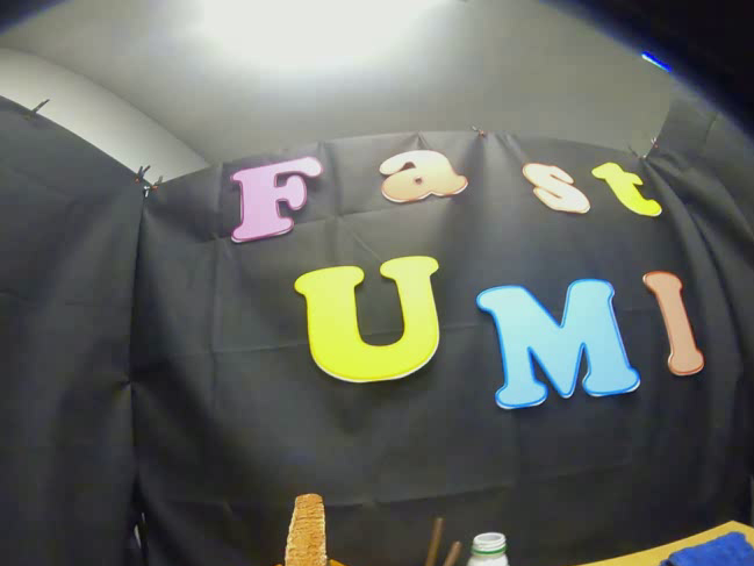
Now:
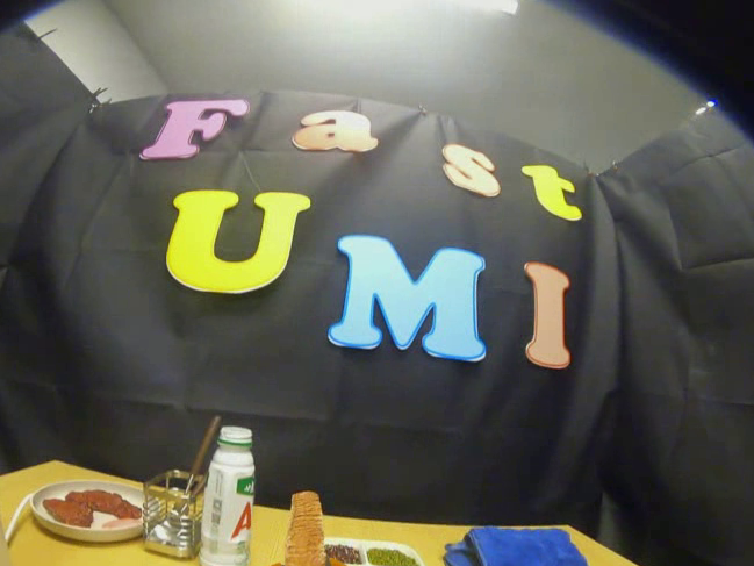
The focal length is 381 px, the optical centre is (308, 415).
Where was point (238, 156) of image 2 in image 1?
[338, 223]
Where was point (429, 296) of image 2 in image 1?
[577, 337]
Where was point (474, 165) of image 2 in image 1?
[556, 182]
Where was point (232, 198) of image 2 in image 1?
[356, 272]
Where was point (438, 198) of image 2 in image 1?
[545, 227]
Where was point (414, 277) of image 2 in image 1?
[557, 320]
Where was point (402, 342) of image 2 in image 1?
[566, 390]
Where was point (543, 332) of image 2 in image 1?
[677, 342]
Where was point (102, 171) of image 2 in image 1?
[198, 262]
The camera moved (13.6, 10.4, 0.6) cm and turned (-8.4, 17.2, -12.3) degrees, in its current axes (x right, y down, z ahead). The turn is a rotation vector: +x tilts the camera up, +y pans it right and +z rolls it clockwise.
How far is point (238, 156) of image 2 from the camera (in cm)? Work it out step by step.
Same point in image 1: (338, 223)
Lens distortion: too large to triangulate
Estimated depth ≈ 73.8 cm
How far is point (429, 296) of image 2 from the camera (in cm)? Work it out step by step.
Same point in image 1: (577, 337)
Lens distortion: too large to triangulate
Estimated depth ≈ 77.4 cm
